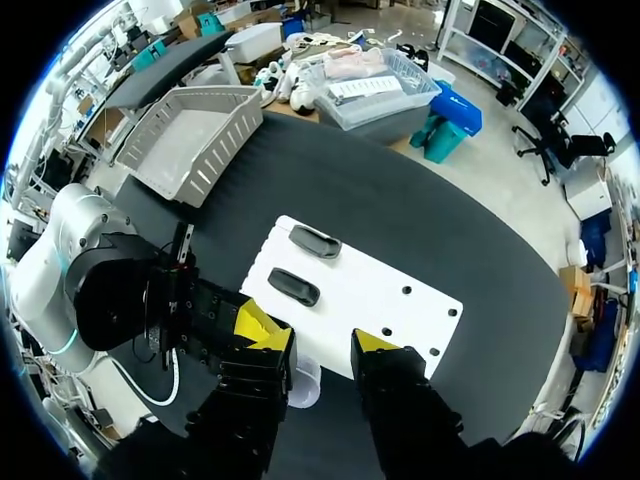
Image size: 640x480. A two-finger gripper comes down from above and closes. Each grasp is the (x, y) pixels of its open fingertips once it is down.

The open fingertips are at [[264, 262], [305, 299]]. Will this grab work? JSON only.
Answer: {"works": false, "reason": "finger_hits_object"}

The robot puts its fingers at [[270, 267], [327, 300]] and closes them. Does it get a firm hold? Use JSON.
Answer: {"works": true}

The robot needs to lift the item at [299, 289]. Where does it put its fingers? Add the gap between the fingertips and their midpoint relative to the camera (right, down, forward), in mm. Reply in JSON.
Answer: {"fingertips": [[287, 303], [304, 270]], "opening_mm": 48, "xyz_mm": [-36, 46, 264]}

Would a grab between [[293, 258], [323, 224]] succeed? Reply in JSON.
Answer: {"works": true}

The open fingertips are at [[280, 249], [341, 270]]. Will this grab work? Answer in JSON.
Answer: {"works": false, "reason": "slips"}

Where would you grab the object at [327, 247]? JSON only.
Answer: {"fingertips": [[307, 262], [324, 229]]}

